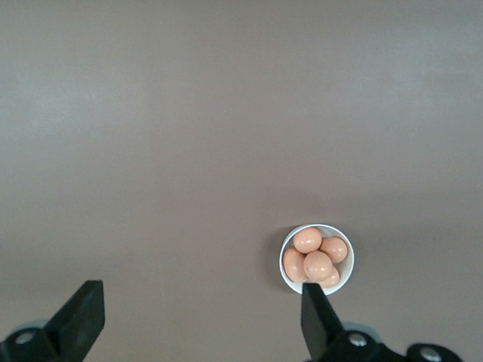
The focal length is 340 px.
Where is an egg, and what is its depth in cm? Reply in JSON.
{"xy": [308, 239], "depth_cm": 51.4}
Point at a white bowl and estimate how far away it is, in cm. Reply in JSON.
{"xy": [344, 268], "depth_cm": 53.0}
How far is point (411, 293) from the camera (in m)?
0.572
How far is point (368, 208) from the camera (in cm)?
55.9
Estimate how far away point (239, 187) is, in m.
0.554
